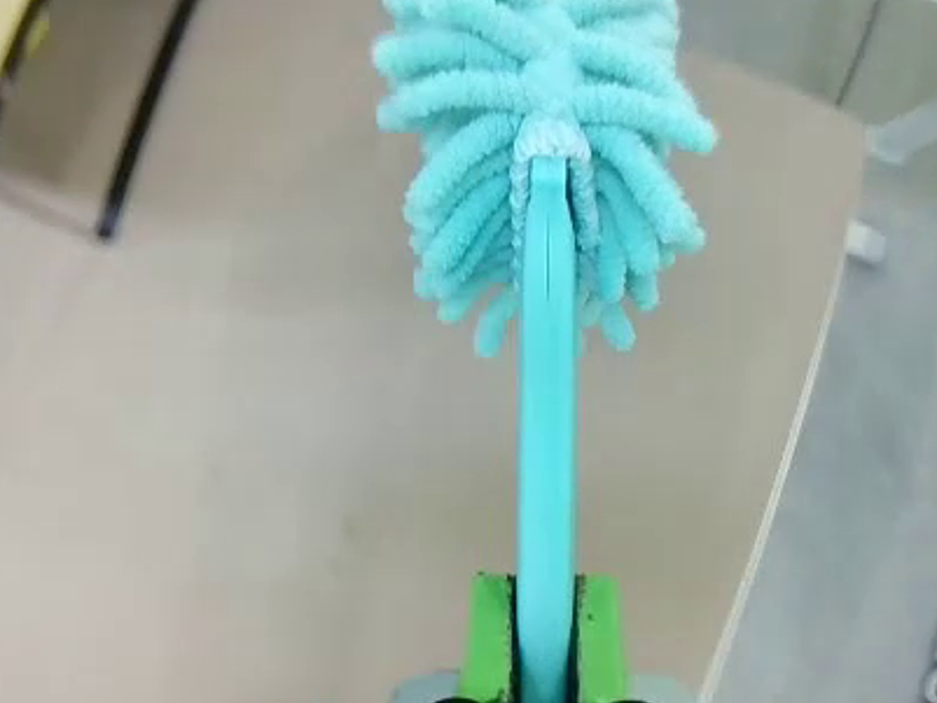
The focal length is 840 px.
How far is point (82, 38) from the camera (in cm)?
42.6
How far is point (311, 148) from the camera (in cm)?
43.7
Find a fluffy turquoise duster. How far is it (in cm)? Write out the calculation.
Location: (538, 24)
Opposite edges: (387, 79), (674, 64)
Size in the image = sqrt((674 - 387)**2 + (79 - 64)**2) = 287 px
True size ~ 5.5 cm
Depth = focal length * true size / size in the image = 840 * 5.5 / 287 = 16.1 cm
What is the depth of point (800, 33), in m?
1.313
